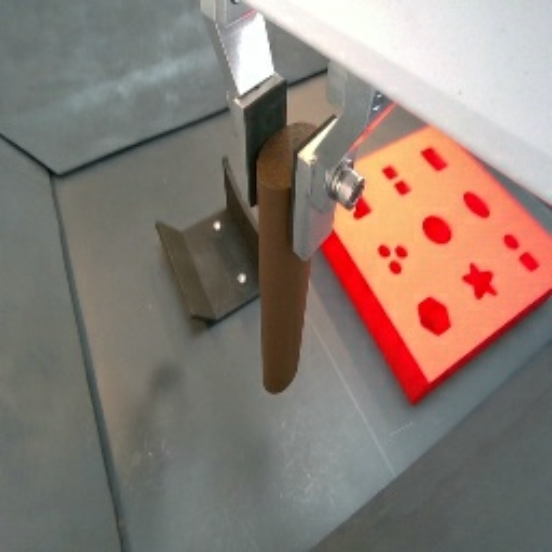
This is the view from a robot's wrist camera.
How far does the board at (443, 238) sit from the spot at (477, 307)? The distance is about 0.076 meters.
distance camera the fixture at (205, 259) Close to 0.438 meters.
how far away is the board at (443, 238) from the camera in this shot Roughly 0.405 meters.
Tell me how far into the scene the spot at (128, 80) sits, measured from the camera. Its depth is about 0.531 meters.
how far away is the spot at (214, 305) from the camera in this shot Estimated at 0.409 meters.
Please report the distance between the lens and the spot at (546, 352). Close to 0.380 meters.
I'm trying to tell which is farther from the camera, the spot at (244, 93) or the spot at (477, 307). The spot at (477, 307), by depth.
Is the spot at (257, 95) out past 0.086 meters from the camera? Yes.
